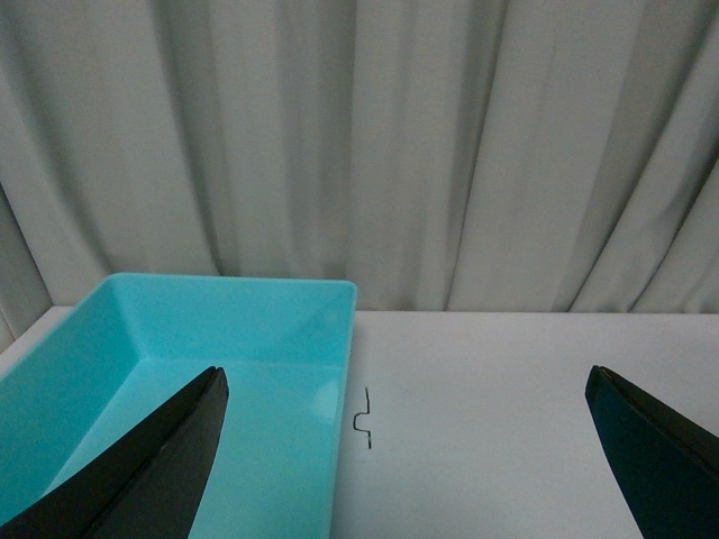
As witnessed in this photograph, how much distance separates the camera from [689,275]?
1.733 ft

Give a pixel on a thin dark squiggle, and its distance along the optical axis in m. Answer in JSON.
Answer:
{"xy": [369, 435], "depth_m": 0.399}

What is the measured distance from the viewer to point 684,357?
49.4 centimetres

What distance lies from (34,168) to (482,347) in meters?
0.497

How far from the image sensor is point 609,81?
1.312ft

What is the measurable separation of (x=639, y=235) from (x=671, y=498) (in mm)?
502

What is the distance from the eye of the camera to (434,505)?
34.2 cm

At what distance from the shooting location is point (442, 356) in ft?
1.603

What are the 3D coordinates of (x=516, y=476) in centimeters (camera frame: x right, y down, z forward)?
(12.9, 16.5, 36.5)

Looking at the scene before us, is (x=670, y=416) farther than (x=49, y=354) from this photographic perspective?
No

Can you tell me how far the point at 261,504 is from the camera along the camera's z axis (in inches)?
13.24

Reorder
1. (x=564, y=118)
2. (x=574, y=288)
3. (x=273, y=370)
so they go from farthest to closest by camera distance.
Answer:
(x=574, y=288), (x=273, y=370), (x=564, y=118)

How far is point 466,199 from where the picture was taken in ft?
1.565

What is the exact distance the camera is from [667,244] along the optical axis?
1.689 feet

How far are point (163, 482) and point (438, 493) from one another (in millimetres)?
323

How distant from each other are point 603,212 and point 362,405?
1.107 ft

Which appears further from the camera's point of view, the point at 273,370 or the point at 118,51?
the point at 273,370

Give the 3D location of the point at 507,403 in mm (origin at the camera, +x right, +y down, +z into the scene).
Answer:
(144, 124, 433)
